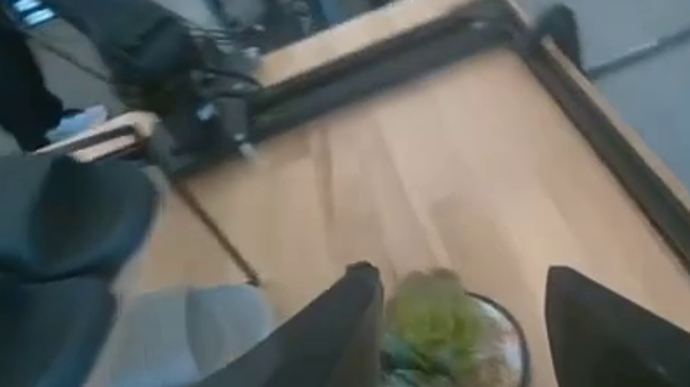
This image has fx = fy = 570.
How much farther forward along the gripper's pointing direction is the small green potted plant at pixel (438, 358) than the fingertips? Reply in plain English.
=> Counting only the direction the gripper points, the small green potted plant at pixel (438, 358) is ahead of the jaw tips by 6.3 inches.
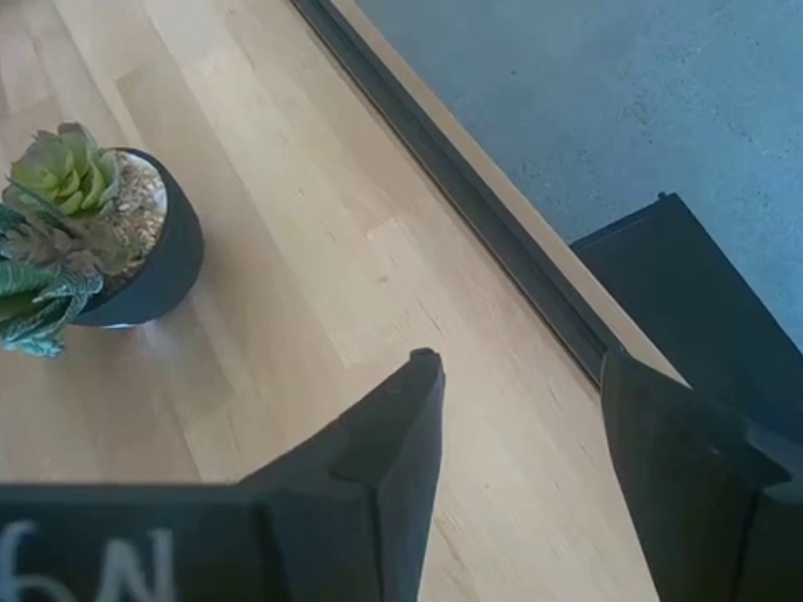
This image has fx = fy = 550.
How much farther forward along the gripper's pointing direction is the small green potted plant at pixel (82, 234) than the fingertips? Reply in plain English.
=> Counting only the direction the gripper points, the small green potted plant at pixel (82, 234) is ahead of the jaw tips by 6.1 inches.
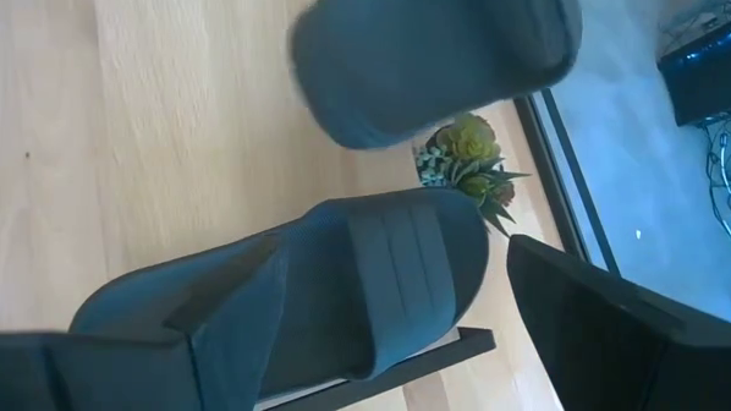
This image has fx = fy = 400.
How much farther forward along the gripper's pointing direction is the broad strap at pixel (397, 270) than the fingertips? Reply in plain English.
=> Counting only the direction the gripper points, the broad strap at pixel (397, 270) is ahead of the jaw tips by 3.5 inches.
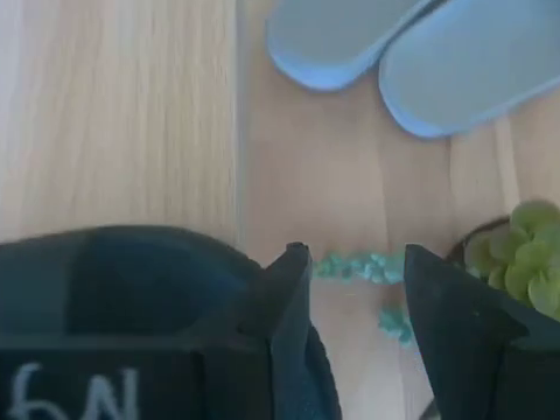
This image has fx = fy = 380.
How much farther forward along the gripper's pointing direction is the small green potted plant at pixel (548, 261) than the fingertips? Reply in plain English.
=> Counting only the direction the gripper points, the small green potted plant at pixel (548, 261) is ahead of the jaw tips by 2.7 inches.
